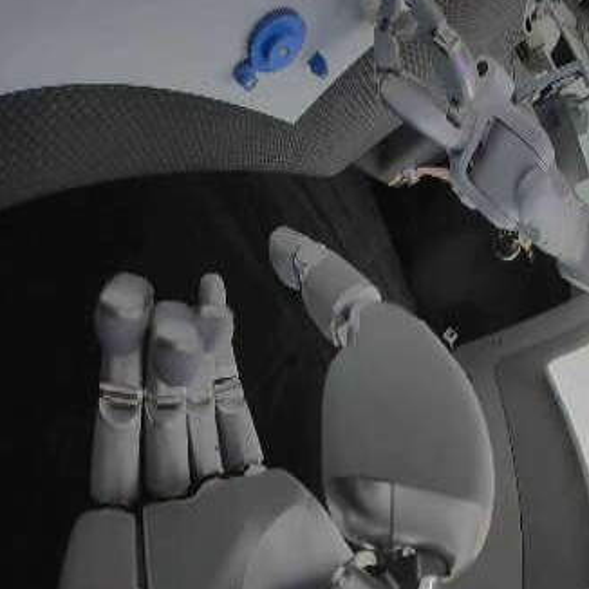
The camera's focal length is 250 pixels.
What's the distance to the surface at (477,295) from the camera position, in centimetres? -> 260.7 centimetres.
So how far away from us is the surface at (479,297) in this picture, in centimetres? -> 260.1 centimetres.
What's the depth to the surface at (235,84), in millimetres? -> 227 millimetres.
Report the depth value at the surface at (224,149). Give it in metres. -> 0.330 metres.
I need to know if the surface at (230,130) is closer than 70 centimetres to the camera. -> Yes.
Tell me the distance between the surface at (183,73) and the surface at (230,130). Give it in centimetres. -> 12.7 centimetres.
